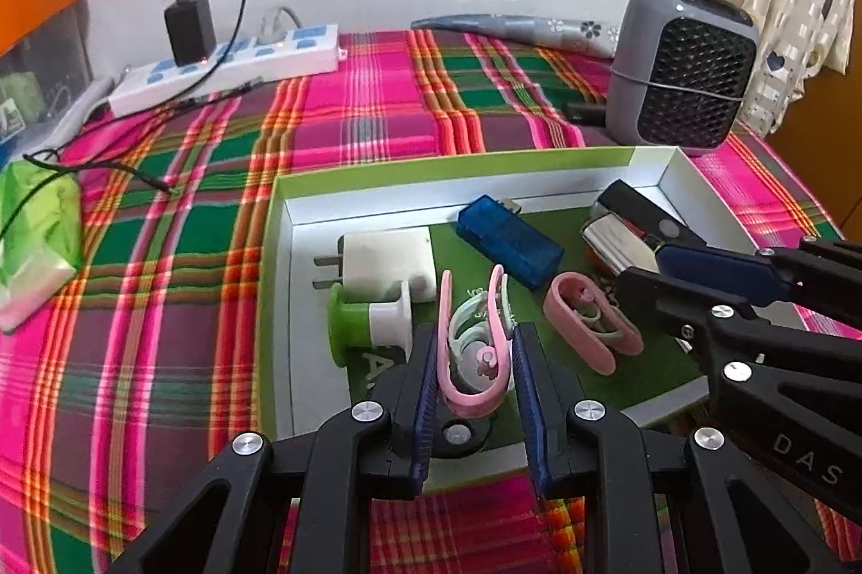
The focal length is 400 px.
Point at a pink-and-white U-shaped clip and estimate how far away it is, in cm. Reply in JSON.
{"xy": [474, 378], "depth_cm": 11.5}
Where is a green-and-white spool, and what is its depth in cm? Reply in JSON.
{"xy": [365, 320], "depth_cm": 13.9}
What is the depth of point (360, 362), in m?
0.15
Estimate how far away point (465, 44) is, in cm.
39.7
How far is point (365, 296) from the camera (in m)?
0.16
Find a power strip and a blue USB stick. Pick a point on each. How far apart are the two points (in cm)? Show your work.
Power strip: at (230, 67), depth ≈ 28.9 cm
Blue USB stick: at (512, 240), depth ≈ 18.6 cm
Difference across the image ≈ 28.6 cm
Depth difference = 28.9 - 18.6 = 10.3 cm
Straight-line distance = √(difference across the image² + depth difference²) = √(28.6² + 10.3²) = 30.4 cm
